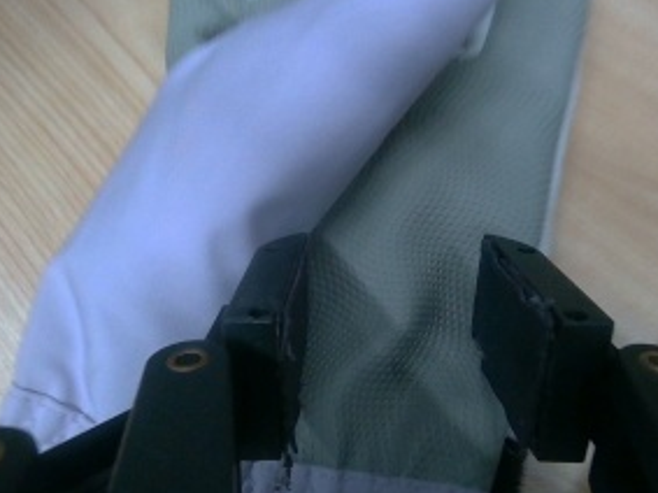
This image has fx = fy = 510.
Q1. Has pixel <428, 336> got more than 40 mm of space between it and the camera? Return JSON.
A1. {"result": true}

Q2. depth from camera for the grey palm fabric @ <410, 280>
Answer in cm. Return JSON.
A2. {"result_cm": 9.6}

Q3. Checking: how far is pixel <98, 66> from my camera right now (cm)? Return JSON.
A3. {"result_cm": 15.6}

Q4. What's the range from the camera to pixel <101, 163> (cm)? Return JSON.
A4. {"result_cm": 14.4}

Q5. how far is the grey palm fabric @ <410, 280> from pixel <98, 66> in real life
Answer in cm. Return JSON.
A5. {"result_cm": 12.0}

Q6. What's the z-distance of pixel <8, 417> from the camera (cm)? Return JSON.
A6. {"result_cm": 11.6}

